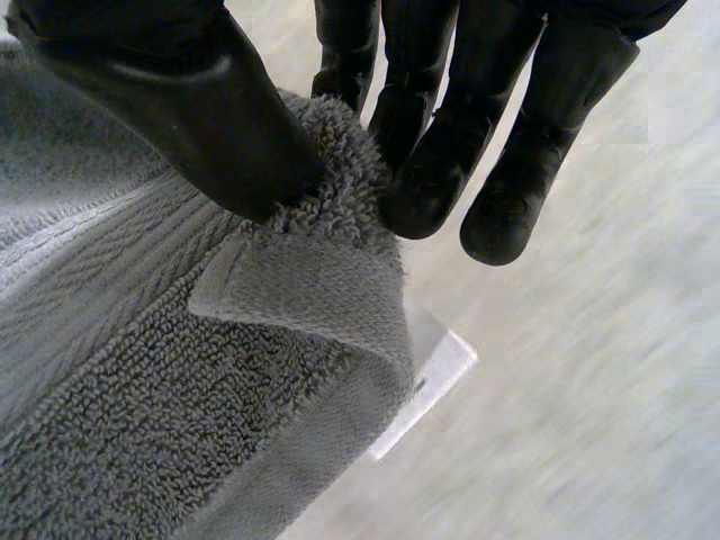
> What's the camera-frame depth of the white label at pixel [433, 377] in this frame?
The depth is 502 mm.
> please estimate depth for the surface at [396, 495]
The surface at [396, 495] sits about 500 mm away.
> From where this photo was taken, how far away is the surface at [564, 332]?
The depth is 503 mm.
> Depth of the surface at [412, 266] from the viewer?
534 mm, roughly.
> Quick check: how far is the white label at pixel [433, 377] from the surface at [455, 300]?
I get 92 mm.
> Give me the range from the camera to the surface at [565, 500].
Its depth is about 480 mm.
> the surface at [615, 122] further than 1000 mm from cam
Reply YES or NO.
NO
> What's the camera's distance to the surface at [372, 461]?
508 mm or so.
